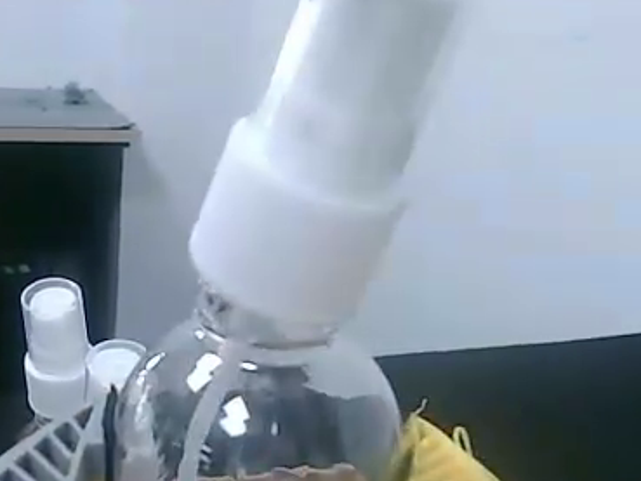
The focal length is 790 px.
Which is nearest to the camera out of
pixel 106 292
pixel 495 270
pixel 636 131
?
pixel 636 131

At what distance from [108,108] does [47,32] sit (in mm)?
233

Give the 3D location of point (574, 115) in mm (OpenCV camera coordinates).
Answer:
(264, -131, 888)

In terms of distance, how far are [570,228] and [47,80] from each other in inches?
52.63

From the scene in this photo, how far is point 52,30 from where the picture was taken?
177.3 cm

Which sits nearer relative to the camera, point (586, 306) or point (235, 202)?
point (235, 202)

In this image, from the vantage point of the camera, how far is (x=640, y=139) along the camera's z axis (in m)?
0.828

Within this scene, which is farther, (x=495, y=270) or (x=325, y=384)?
(x=495, y=270)

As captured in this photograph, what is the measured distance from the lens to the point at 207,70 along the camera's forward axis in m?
1.531

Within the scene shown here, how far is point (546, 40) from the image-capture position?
0.910 meters

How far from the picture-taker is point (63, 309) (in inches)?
8.24

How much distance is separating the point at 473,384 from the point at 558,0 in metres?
0.494

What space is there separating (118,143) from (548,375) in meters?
1.194

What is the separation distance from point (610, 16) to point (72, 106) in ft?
4.041

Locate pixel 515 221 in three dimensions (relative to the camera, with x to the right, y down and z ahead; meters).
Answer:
(0.223, -0.021, 0.960)

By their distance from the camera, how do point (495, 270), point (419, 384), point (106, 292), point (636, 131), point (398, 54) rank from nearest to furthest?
point (398, 54)
point (419, 384)
point (636, 131)
point (495, 270)
point (106, 292)

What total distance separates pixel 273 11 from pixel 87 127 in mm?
468

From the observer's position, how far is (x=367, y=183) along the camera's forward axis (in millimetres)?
95

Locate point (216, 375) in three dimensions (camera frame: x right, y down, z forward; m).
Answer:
(-0.014, 0.018, 0.102)

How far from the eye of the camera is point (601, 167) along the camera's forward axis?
86.3 cm

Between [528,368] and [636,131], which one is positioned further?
[636,131]

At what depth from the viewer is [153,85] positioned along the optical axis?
1.660m

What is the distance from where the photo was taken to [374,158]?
9.4 cm
